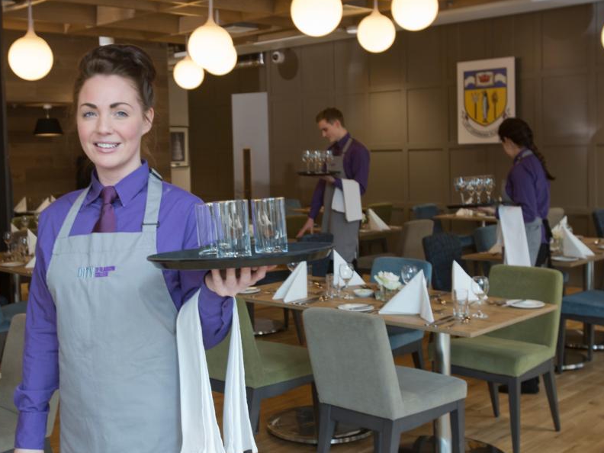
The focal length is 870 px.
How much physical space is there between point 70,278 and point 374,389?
2.09 m

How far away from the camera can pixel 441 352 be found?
438 cm

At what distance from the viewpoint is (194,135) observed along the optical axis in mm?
14731

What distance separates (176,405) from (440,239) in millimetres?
4683

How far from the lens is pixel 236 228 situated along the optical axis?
6.46 feet

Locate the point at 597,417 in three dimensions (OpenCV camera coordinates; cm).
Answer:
(176, 114, 519)

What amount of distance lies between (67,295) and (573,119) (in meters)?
8.44

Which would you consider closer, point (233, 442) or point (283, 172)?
point (233, 442)

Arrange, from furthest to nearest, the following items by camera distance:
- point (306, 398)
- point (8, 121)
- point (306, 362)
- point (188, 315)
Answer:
point (8, 121), point (306, 398), point (306, 362), point (188, 315)

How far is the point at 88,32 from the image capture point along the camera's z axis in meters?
10.7

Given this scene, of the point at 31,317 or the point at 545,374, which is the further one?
the point at 545,374

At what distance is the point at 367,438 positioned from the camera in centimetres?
486

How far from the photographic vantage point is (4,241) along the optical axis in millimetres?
7411

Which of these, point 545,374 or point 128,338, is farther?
point 545,374

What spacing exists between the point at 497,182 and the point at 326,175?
141 inches

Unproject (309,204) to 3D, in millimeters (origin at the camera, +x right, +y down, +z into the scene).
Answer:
(103, -311, 12426)

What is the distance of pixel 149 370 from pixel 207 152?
12.7 m

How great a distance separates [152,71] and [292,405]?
3868 millimetres

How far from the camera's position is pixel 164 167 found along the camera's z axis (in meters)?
12.7

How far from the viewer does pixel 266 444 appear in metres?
4.84

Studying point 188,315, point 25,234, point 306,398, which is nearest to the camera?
point 188,315

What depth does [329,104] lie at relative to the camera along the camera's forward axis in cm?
1199

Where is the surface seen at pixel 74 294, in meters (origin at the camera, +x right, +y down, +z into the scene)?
(-0.50, 0.15, 1.91)
